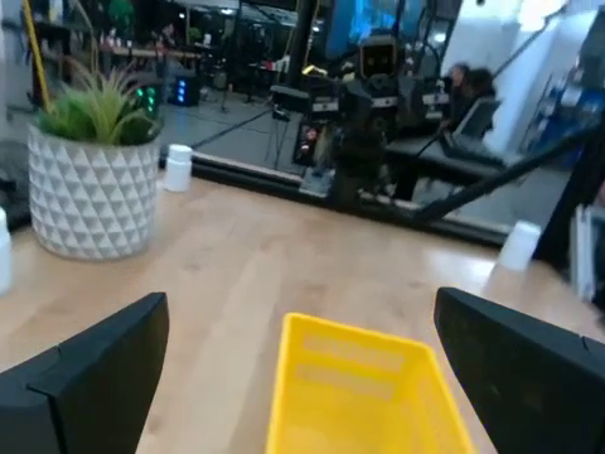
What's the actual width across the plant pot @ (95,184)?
~12.3 centimetres.
